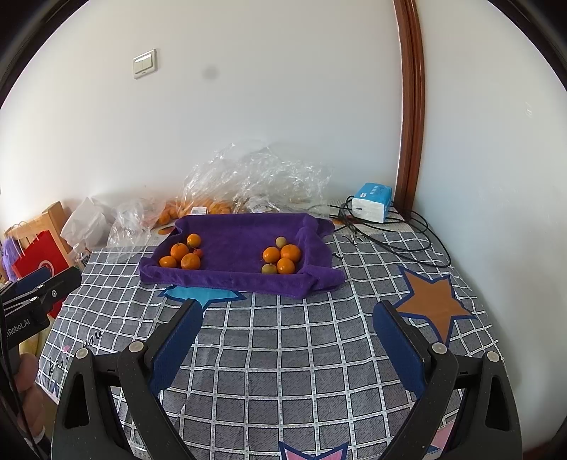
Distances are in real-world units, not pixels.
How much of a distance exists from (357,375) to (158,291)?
0.379 metres

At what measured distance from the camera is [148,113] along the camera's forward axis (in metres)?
0.495

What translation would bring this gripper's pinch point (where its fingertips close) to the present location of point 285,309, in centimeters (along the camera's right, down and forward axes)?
(-0.6, 7.1, 20.8)

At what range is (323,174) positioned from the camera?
1.860 ft

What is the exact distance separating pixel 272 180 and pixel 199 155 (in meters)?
0.248

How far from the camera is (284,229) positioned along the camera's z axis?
1.691 ft

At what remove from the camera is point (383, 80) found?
472 mm

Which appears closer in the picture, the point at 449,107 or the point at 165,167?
the point at 449,107

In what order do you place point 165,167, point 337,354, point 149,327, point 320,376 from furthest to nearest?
point 165,167 > point 149,327 > point 337,354 > point 320,376

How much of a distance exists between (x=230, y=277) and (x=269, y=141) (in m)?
0.417

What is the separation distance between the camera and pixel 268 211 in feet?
1.842

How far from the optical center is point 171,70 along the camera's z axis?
42.5cm

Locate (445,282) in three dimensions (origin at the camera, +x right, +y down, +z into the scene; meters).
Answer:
(0.314, 0.083, 0.347)

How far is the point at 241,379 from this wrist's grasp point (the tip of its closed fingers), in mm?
191

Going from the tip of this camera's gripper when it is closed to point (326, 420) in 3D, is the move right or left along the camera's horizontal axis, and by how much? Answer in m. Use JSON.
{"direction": "right", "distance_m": 0.045}

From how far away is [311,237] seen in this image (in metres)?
0.436

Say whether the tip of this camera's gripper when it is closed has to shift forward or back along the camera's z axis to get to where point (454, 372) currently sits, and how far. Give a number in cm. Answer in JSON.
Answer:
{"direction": "back", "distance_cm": 8.1}

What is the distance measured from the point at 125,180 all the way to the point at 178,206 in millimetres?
277

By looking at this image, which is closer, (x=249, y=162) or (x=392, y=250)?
(x=392, y=250)

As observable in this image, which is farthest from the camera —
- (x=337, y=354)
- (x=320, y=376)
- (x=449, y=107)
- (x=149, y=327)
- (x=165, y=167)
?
(x=165, y=167)

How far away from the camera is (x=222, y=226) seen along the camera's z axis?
1.738ft

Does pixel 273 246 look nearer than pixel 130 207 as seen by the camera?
Yes

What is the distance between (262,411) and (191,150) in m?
0.667

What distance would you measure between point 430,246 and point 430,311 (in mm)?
222

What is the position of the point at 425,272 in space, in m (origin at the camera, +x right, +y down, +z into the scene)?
(0.278, 0.064, 0.379)

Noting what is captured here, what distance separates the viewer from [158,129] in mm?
529

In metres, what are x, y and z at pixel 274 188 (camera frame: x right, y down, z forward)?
(-0.038, -0.145, 0.585)
